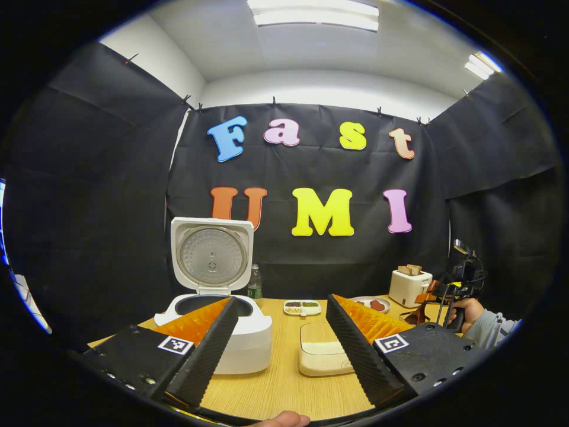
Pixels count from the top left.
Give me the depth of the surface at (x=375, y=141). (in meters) 1.165 meters
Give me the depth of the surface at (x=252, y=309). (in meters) 0.401 meters
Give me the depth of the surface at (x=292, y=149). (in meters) 1.183 meters
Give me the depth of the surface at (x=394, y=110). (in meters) 1.264 meters
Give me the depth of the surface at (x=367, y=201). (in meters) 1.068 meters
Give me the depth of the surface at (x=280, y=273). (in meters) 1.003 meters
